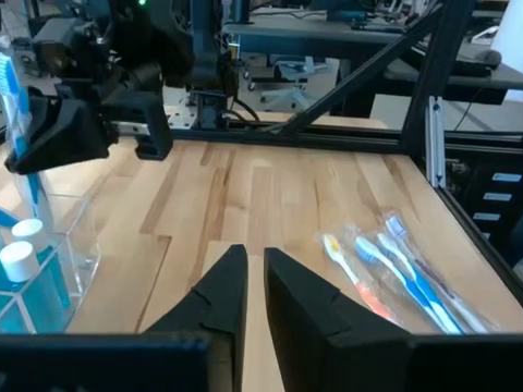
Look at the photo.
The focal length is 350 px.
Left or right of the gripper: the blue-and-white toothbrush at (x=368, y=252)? Right, as far as I can tell.
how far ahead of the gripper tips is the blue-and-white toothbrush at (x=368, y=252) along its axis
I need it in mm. Something like 247 mm.
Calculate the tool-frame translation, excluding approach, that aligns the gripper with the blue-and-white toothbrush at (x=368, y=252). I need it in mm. Shift 149 mm right and 131 mm down.
